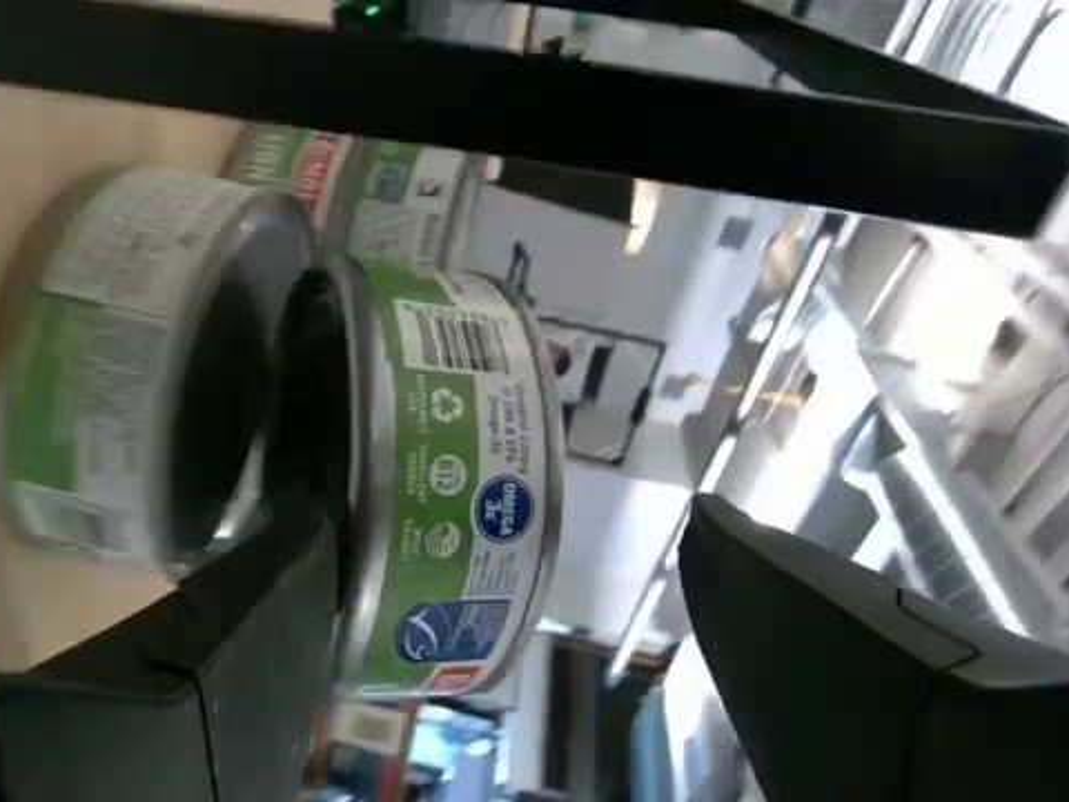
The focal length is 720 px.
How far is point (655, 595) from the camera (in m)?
3.919
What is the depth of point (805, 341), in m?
3.360
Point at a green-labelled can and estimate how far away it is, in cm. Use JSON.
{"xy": [170, 252], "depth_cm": 12.0}
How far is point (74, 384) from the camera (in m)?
0.115
